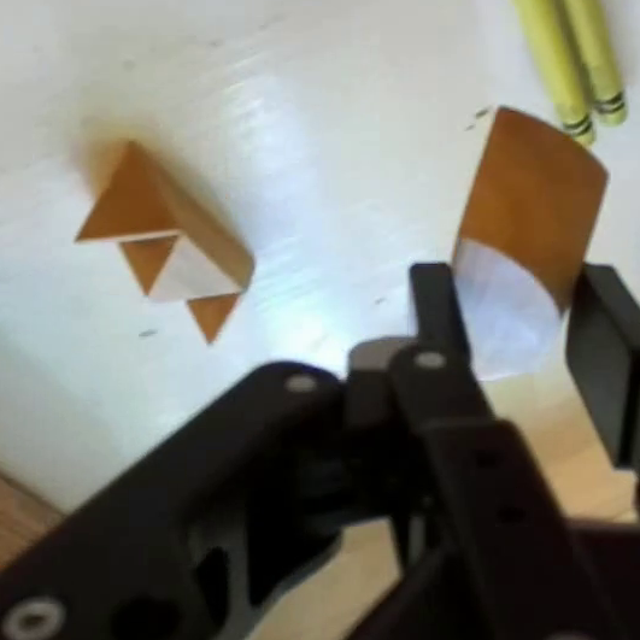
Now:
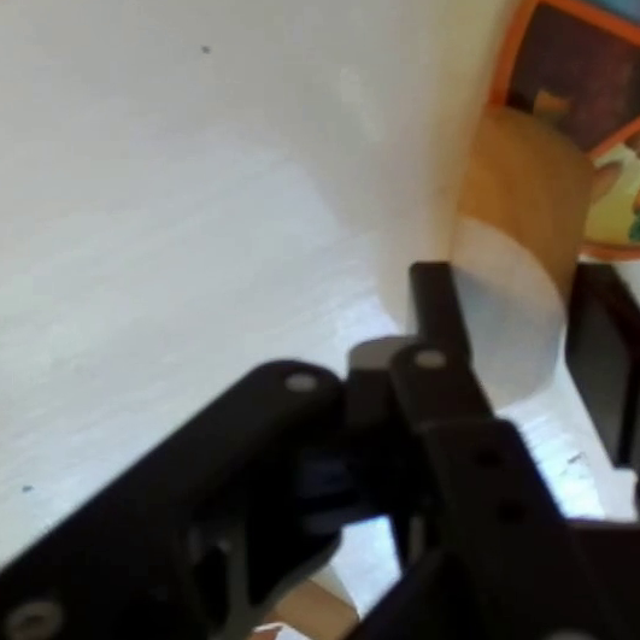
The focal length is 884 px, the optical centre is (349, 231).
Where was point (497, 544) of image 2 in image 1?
on the gripper
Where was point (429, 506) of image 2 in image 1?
on the gripper
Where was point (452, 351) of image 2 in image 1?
on the gripper
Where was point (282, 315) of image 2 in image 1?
out of view
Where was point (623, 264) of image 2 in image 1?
out of view
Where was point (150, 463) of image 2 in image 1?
on the gripper
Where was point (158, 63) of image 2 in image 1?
out of view
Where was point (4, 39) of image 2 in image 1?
out of view
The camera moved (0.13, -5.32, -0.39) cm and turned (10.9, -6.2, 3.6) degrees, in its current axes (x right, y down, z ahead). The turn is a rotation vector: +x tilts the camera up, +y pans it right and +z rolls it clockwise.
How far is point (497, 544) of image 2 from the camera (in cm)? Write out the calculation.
Same point in image 1: it moves with the camera, so can't triangulate
Estimated depth ≈ 8.3 cm
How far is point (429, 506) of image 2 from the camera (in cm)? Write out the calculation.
Same point in image 1: it moves with the camera, so can't triangulate
Estimated depth ≈ 9.3 cm
